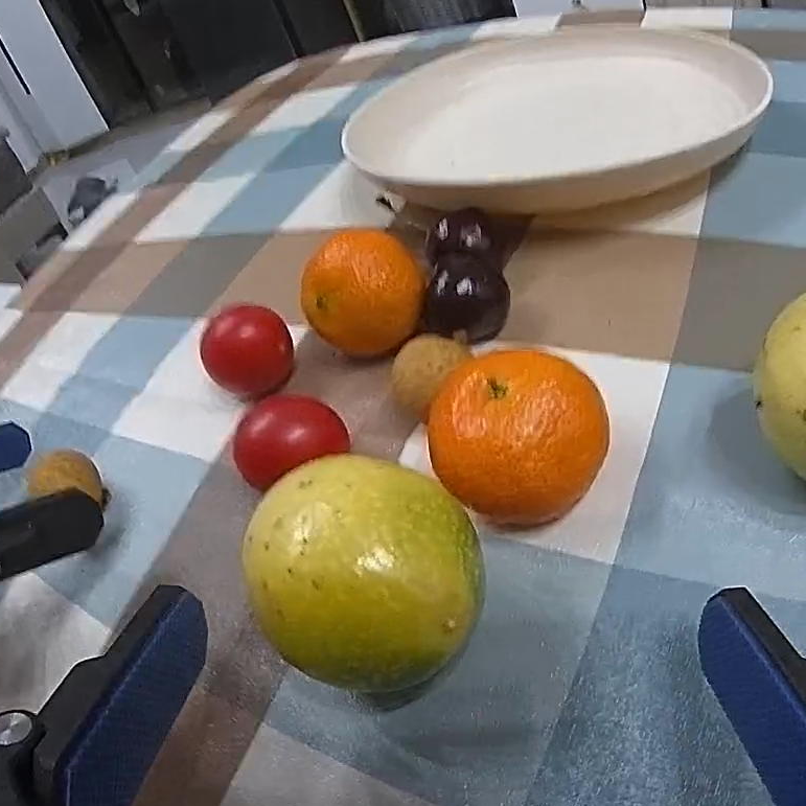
For a two-finger grasp, how wide is the yellow-green fruit @ (x=360, y=555), in cm? Digits only. -> 5.2
Nearer to camera: the small brown fruit @ (x=423, y=362), or the yellow-green fruit @ (x=360, y=555)? -> yellow-green fruit
What's the distance from my viewpoint to the white plate @ (x=586, y=116), in cm? Digits only. -> 30.6
